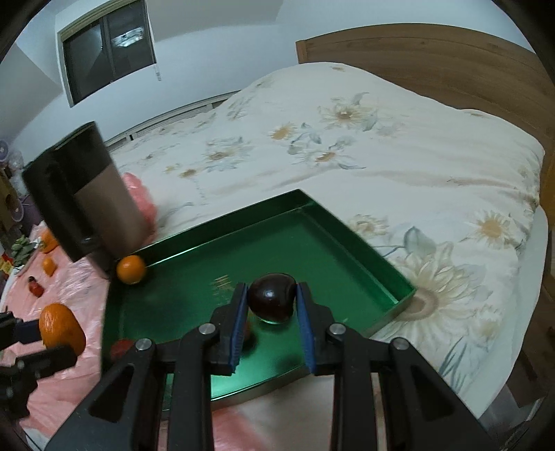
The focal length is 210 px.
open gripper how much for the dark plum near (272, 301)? roughly 2.5cm
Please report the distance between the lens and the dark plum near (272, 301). Somewhere near 10.5cm.
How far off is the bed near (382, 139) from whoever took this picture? Depth: 41.7cm.
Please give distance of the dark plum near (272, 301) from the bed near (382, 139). roughly 47.8cm
